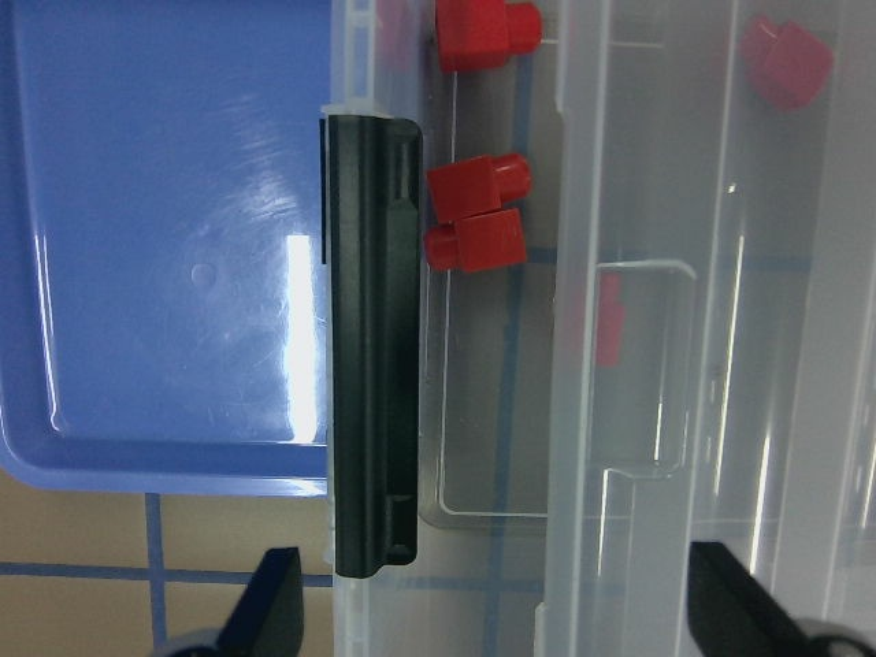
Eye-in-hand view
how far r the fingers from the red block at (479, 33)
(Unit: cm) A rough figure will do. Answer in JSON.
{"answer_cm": 27}
